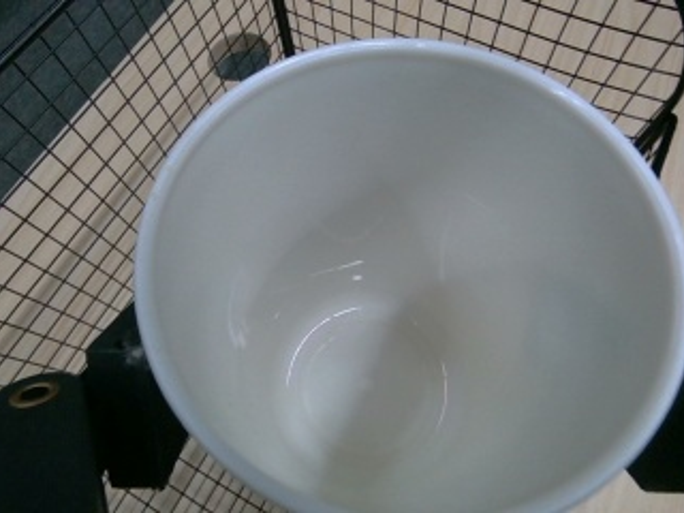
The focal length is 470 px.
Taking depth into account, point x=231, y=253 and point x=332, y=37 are 33.3 cm apart.
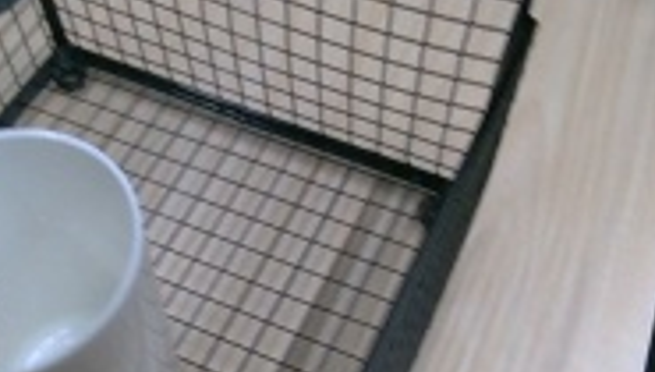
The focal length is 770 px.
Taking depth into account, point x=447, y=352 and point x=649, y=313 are 7.9 cm apart.
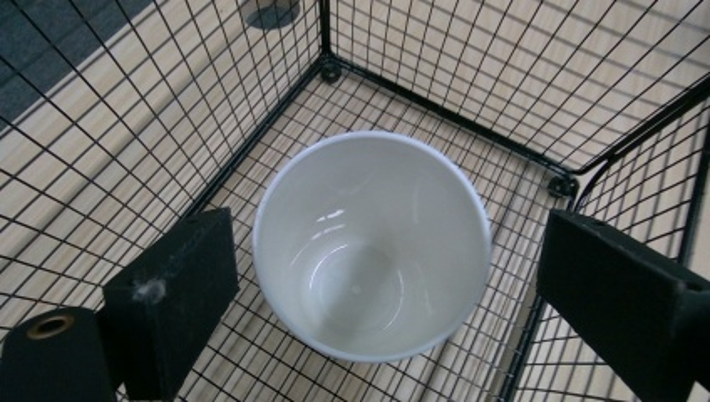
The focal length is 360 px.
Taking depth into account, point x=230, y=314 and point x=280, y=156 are 10.3 cm apart.
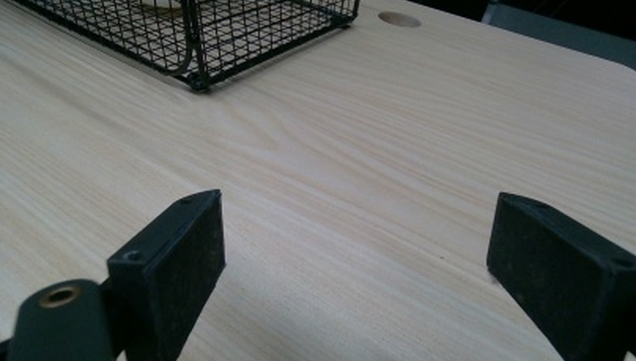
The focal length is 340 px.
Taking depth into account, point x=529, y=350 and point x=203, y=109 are 20.2 cm apart.
